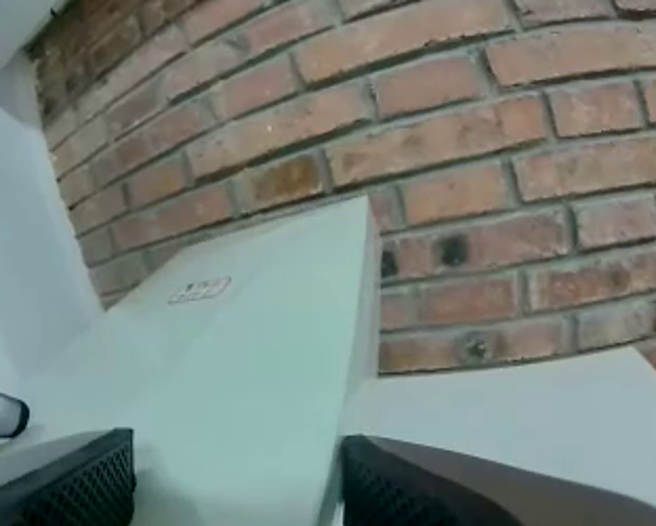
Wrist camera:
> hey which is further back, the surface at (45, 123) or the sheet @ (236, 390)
The surface at (45, 123)
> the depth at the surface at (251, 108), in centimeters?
Approximately 34.7 cm
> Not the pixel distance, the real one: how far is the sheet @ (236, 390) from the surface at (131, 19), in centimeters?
Approximately 52.0 cm
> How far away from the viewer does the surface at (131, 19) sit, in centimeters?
Approximately 33.4 cm
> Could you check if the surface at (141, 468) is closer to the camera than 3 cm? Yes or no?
No
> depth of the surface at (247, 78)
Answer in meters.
Approximately 0.338 m
